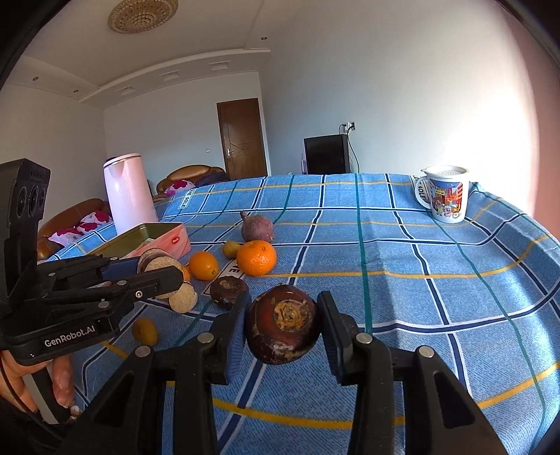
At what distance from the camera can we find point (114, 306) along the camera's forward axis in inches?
3.34

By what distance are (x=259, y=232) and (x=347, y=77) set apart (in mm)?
1819

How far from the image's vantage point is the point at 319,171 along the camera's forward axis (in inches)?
79.50

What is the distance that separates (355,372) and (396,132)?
4.945 ft

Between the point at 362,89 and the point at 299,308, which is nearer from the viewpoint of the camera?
the point at 299,308

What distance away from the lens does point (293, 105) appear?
8.365 ft

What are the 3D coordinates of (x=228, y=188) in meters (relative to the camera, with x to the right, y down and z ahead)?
(-0.148, -0.144, 0.557)

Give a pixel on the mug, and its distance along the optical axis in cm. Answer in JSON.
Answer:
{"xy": [445, 193], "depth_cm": 29.5}

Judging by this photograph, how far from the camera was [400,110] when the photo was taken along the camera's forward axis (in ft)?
3.376

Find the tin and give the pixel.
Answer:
(154, 235)

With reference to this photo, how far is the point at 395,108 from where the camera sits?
3.473 feet

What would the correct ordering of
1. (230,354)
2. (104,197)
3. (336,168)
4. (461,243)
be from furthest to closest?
(104,197)
(336,168)
(461,243)
(230,354)

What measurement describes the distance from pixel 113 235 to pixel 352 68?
190.0cm

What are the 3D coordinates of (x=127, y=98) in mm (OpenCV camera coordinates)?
(-3242, -2970, 2831)

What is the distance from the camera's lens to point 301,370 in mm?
131

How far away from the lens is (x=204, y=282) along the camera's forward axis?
0.805 feet

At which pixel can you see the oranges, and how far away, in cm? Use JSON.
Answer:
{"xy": [256, 257], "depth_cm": 23.8}

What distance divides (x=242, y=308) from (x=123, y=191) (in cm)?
54.3

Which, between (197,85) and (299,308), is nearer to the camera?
(299,308)

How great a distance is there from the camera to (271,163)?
434.4 cm
